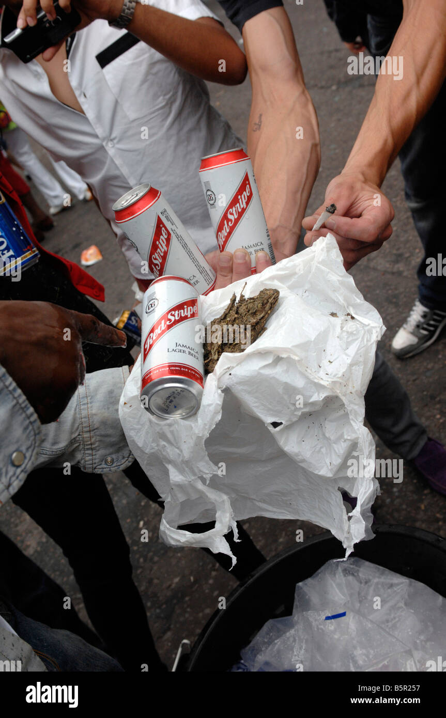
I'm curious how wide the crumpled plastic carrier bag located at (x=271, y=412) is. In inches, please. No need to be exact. 12in
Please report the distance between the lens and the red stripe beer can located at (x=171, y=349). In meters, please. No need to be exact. 0.78m
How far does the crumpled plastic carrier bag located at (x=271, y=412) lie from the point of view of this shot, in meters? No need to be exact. 0.81m
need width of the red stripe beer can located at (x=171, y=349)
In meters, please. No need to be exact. 0.07m
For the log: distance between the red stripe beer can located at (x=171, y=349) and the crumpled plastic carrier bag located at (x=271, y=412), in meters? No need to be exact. 0.13m
